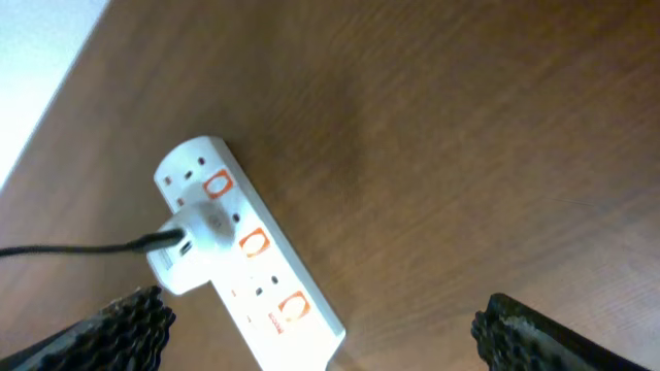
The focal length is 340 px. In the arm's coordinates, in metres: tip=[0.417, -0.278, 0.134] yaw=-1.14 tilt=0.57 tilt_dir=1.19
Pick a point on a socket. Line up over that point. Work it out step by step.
Socket: pixel (239, 256)
Where the gripper would land: (413, 231)
Gap right in the image: about -0.123 m
Gap up in the image: about -0.024 m
Image right, in the arm's axes = (cos(yaw), sin(yaw)) = (cos(-1.14), sin(-1.14)) = (0.418, -0.909)
Image up, in the arm's axes = (-sin(yaw), cos(yaw)) = (0.909, 0.418)
Move = gap right * image right + gap up * image up = -0.123 * (0.418, -0.909) + (-0.024) * (0.909, 0.418) = (-0.073, 0.102) m
Target = tip + move = (0.417, -0.278) + (-0.073, 0.102) = (0.344, -0.176) m
Length of the move = sqrt((-0.073)^2 + 0.102^2) = 0.125 m
Lined up to begin with (within 0.02 m)? 0.125 >= 0.02, so no
